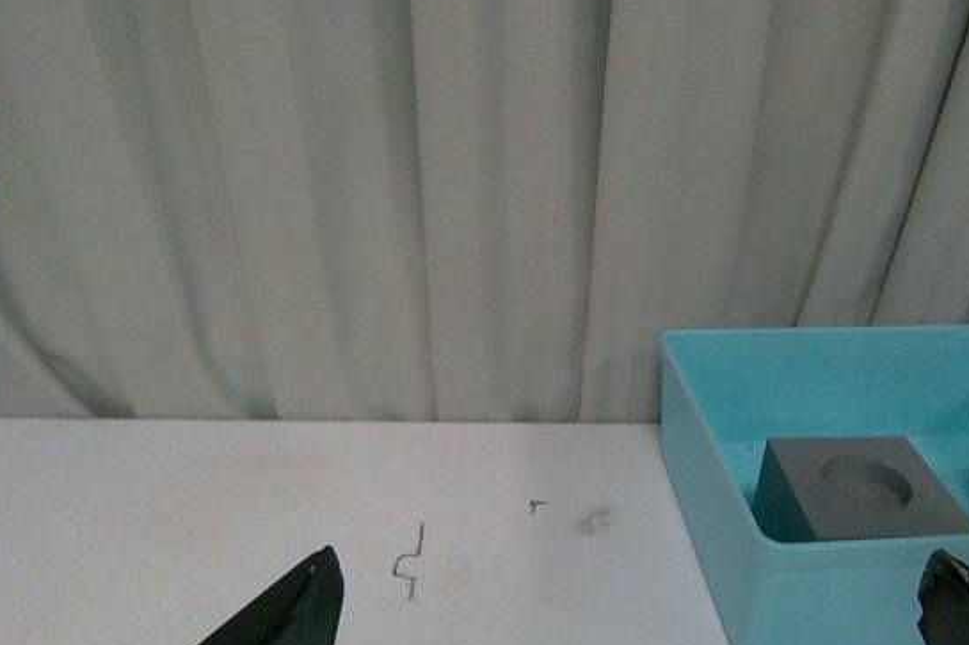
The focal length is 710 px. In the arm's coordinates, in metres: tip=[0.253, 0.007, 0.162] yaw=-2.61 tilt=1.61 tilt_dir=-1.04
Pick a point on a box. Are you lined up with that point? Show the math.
Box: pixel (713, 507)
Spot straight below the gripper: below the picture
Gap right in the picture ≈ 0.093 m
Gap up in the picture ≈ 0.262 m
Picture right, in the arm's axes = (cos(yaw), sin(yaw)) = (cos(-2.61), sin(-2.61)) = (-0.862, -0.507)
Picture up, in the arm's axes = (-sin(yaw), cos(yaw)) = (0.507, -0.862)
Move = gap right · picture right + gap up · picture up = 0.093 · (-0.862, -0.507) + 0.262 · (0.507, -0.862) = (0.053, -0.273) m
New position = tip + move = (0.253, 0.007) + (0.053, -0.273) = (0.306, -0.266) m
Distance to move = √(0.053² + (-0.273)²) = 0.278 m
Lined up (within 0.02 m)? 0.278 ≥ 0.02, so no
